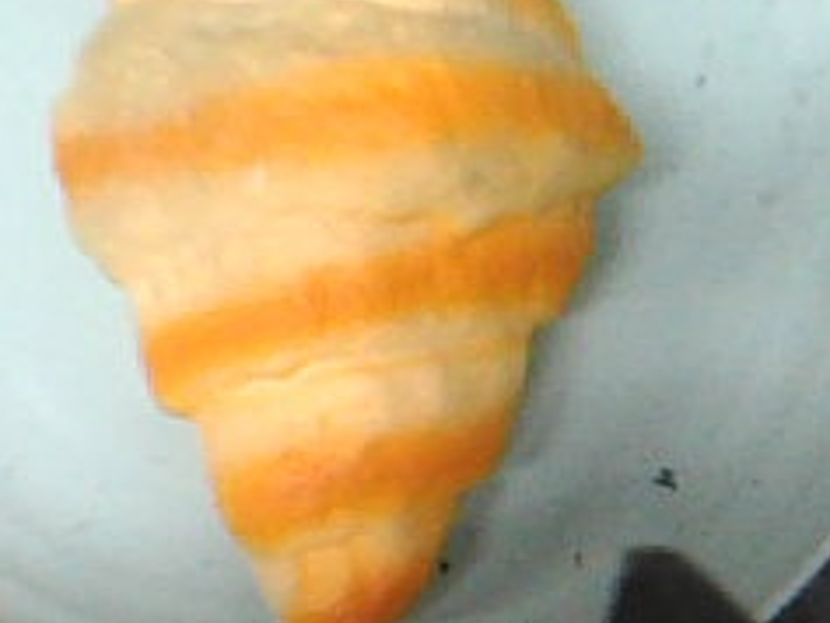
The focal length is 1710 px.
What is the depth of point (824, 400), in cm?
26.0
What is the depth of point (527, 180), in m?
0.234
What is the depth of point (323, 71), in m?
0.229
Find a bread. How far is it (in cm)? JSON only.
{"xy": [334, 131], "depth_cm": 22.7}
